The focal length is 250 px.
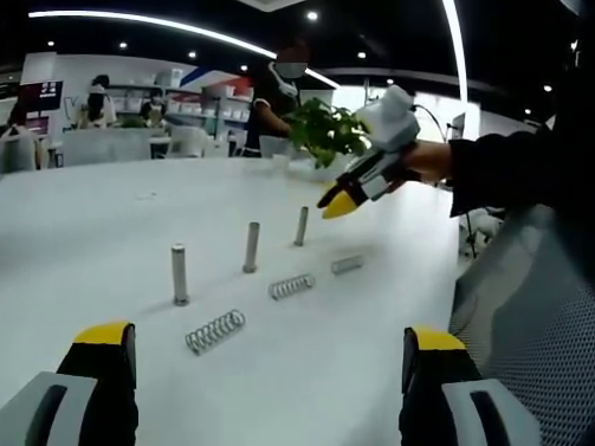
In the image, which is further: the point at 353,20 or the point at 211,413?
the point at 353,20

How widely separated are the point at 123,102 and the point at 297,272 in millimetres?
4628

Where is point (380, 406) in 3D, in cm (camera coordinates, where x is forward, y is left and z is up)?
(13.4, -6.0, -12.8)

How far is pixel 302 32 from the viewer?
128.08 inches

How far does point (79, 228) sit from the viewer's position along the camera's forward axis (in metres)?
0.279

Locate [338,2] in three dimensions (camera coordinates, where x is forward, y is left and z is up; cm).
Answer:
(231.5, -62.3, 285.9)

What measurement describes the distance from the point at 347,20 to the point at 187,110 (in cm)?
312.7

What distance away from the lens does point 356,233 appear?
1.526 ft

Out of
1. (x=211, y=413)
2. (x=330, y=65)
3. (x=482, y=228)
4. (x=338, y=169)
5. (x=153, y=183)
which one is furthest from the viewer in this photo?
(x=330, y=65)

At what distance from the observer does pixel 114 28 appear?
234.4 centimetres

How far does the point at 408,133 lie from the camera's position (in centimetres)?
28.6

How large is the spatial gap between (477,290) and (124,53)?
16.658 ft

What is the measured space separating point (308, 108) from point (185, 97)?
13.217ft

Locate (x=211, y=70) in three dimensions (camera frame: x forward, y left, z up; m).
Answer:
(3.973, 1.613, 2.935)

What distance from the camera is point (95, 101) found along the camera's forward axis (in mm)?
1634

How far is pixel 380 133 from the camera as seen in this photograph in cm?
29.5

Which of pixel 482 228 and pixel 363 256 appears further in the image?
pixel 482 228

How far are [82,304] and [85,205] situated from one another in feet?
1.064

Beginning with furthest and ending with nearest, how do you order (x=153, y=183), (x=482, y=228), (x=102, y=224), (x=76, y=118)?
(x=482, y=228) > (x=76, y=118) > (x=153, y=183) > (x=102, y=224)

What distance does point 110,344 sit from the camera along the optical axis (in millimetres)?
66

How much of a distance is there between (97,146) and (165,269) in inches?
42.70

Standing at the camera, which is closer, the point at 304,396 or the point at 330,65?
the point at 304,396

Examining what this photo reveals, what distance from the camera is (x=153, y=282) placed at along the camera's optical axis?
22.3 centimetres
